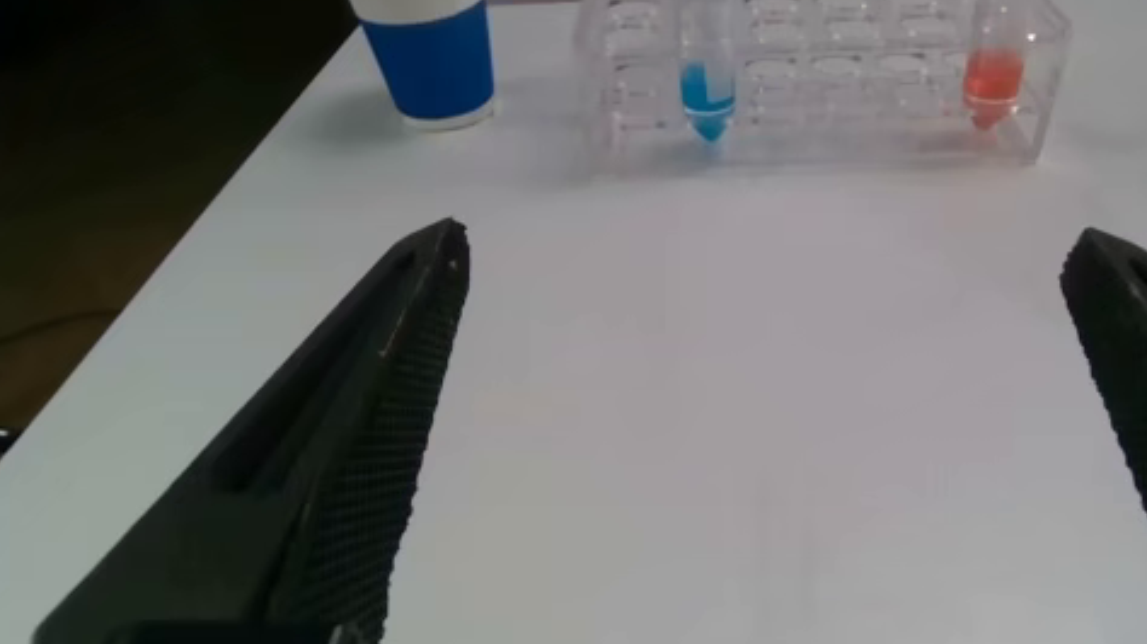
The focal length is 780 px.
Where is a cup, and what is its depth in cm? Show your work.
Location: (424, 37)
Opposite edges: (369, 37), (487, 28)
Size in pixels = √((487 − 369)² + (37 − 28)²) = 118 px
Physical size ≈ 6.3 cm
Depth = focal length × physical size ÷ size in pixels = 780 × 6.3 ÷ 118 = 41.6 cm
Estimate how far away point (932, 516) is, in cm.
26.0
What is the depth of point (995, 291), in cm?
34.2
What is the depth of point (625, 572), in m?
0.251
